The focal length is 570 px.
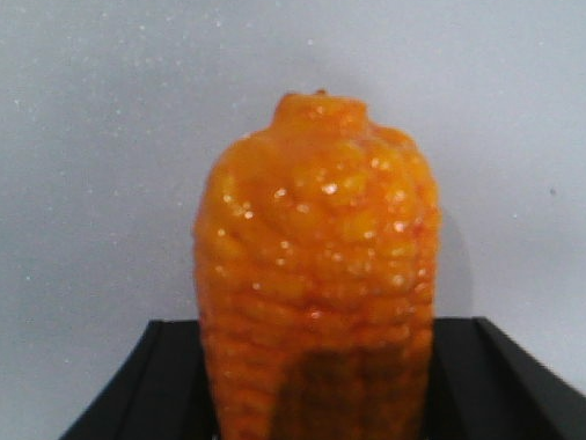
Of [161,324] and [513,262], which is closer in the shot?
[161,324]

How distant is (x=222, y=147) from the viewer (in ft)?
0.432

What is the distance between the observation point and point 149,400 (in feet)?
0.292

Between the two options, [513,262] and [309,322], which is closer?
[309,322]

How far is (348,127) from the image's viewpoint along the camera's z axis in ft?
0.310

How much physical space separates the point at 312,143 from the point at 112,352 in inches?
3.21

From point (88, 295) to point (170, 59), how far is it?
0.059 meters

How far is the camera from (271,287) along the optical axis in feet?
0.287

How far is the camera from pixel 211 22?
12.7cm

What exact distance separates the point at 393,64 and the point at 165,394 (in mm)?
84

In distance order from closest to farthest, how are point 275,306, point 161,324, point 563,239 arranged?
point 275,306, point 161,324, point 563,239

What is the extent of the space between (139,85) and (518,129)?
0.284ft

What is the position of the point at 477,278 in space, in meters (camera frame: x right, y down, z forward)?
(0.044, 0.014, 0.135)

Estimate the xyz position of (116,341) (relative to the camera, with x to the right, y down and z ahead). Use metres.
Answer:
(-0.043, 0.029, 0.140)

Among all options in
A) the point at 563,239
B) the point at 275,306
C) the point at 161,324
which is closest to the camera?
the point at 275,306

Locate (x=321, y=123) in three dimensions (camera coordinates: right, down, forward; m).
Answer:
(0.005, -0.016, 0.094)

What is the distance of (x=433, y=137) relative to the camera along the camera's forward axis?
0.130 metres

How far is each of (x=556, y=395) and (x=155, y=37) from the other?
10.6cm

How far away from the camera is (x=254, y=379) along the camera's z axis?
9.2 centimetres

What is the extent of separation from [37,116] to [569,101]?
0.120 meters

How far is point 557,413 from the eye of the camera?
3.11 inches

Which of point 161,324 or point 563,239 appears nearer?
point 161,324

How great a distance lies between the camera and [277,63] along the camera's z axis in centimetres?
12.8
